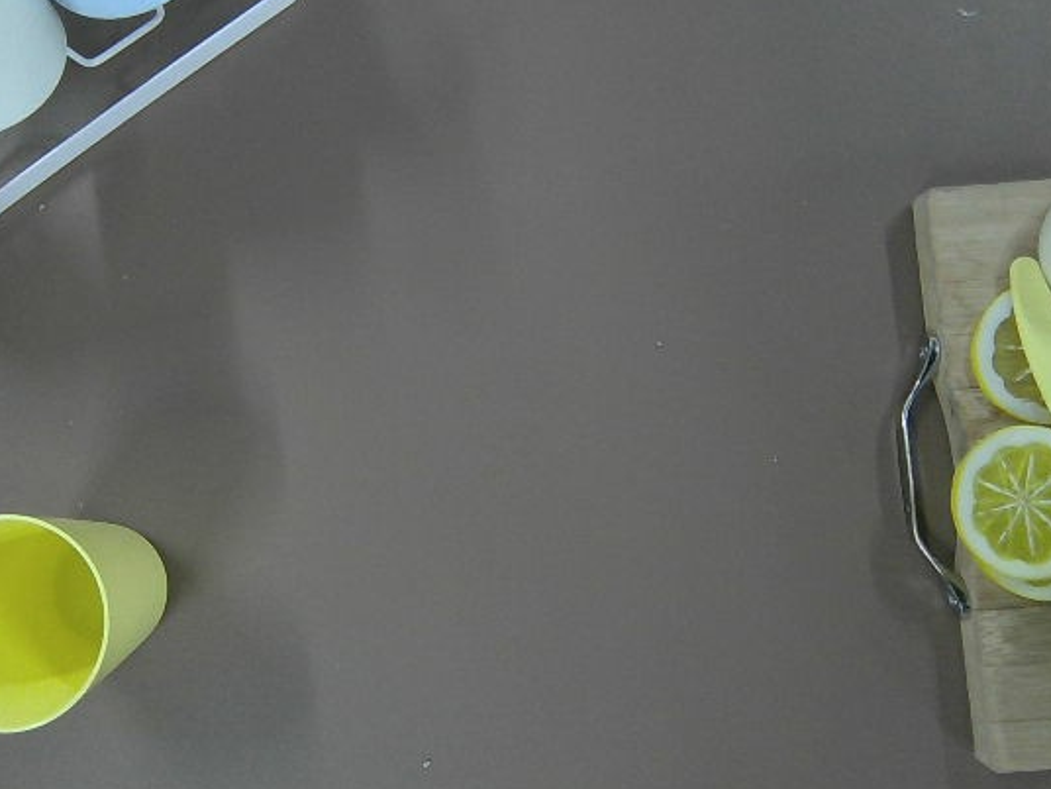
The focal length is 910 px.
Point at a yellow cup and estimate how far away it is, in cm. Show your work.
Position in the image: (12, 617)
Endpoints: (35, 517), (35, 729)
Apparent span = 729 - 517 = 212 px
Real span ≈ 8.2 cm
Distance from the camera = focal length * real span / apparent span = 910 * 8.2 / 212 = 35.2 cm
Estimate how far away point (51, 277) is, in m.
0.417
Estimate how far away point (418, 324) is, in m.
0.405
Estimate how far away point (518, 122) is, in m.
0.410
